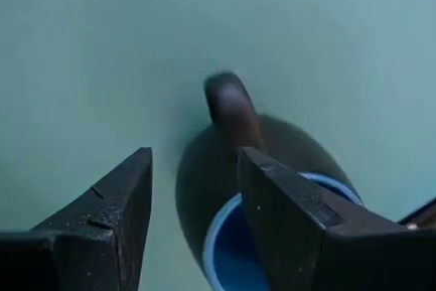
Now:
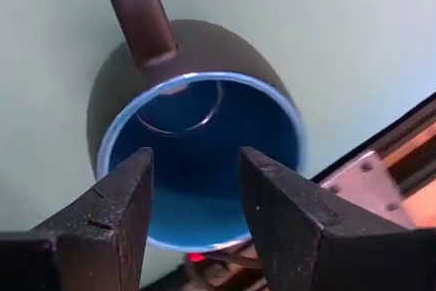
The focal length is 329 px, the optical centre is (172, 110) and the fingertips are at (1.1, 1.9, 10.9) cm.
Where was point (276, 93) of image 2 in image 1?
[344, 187]
